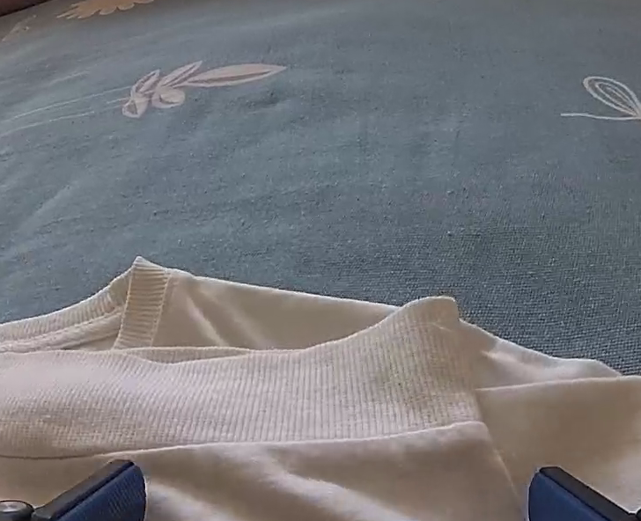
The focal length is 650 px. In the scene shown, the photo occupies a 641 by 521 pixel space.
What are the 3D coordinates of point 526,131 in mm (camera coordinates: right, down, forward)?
(101, -65, 308)

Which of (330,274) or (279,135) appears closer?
(330,274)

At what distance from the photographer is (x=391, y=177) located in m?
0.287

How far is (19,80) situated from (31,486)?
478 millimetres

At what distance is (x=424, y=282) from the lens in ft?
0.747

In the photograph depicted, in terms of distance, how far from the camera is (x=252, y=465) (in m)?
0.154

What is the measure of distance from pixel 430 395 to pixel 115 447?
85 millimetres

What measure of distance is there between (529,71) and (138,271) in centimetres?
26.1

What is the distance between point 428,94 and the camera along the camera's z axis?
359 mm

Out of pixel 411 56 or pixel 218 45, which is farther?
pixel 218 45

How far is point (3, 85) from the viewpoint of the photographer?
537mm

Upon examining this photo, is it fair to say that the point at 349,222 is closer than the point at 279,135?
Yes

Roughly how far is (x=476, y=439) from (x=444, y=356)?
0.098ft

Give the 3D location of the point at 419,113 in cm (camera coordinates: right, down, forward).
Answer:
(5.2, -7.9, 34.1)

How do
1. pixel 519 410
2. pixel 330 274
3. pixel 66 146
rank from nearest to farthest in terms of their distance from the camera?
pixel 519 410 < pixel 330 274 < pixel 66 146

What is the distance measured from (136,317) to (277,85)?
220 mm

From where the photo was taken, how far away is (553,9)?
45.8cm

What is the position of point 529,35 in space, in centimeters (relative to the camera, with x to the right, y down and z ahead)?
(14.1, -15.7, 41.7)

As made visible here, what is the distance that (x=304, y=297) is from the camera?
0.216 m

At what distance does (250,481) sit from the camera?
151mm

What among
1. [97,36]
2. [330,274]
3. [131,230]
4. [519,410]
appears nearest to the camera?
[519,410]

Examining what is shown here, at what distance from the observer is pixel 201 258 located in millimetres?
261

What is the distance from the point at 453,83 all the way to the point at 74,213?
22.1 centimetres
